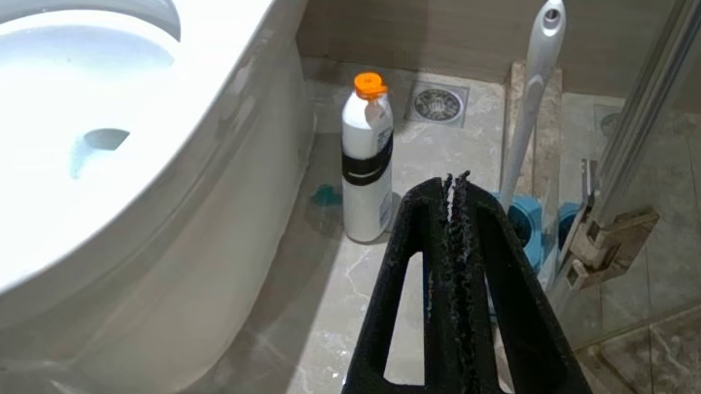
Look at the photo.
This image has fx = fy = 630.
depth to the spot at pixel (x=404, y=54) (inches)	42.7
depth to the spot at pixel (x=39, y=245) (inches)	16.3
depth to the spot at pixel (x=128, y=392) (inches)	28.6
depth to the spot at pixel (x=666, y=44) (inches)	14.7
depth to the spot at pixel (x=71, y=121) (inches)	28.1
